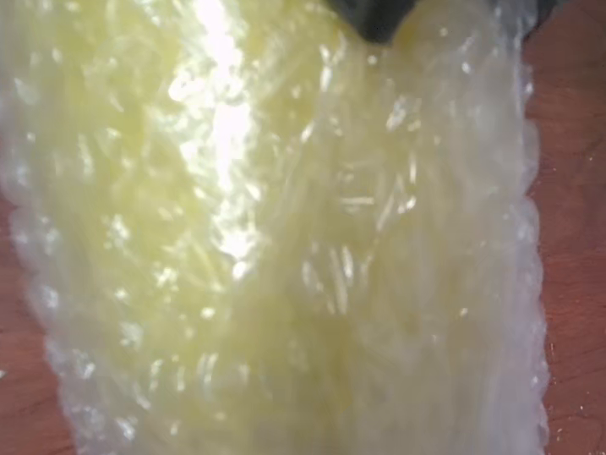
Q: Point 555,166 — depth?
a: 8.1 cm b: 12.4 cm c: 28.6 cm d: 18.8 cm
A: d
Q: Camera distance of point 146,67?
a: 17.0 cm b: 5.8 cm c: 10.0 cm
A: c
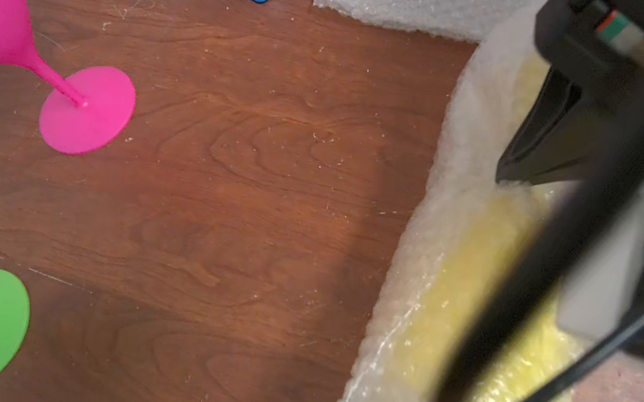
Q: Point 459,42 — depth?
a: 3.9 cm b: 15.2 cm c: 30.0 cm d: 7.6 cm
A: c
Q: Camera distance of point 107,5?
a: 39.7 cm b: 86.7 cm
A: a
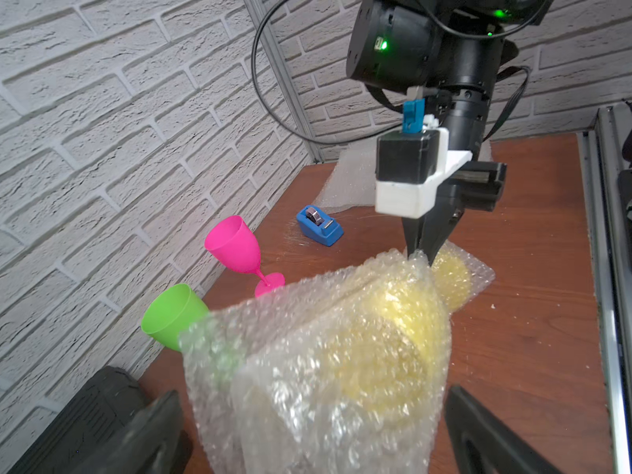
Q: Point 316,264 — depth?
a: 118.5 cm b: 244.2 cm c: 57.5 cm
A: c
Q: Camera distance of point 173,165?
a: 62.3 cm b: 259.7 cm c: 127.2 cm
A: a
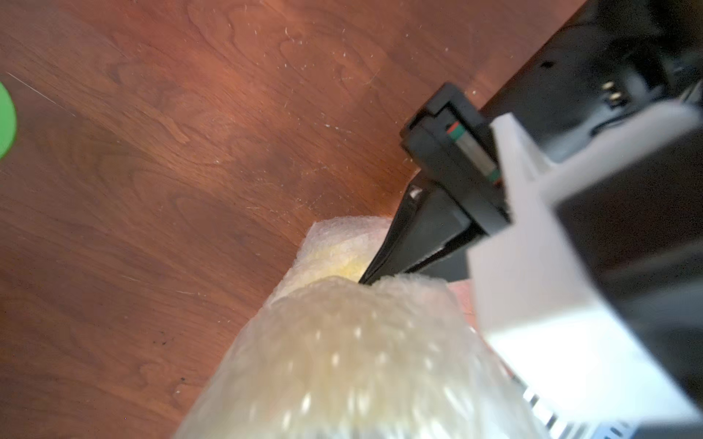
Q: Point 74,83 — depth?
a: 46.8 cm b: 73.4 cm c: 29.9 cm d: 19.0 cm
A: d
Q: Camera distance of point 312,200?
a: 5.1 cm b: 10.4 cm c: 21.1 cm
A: c
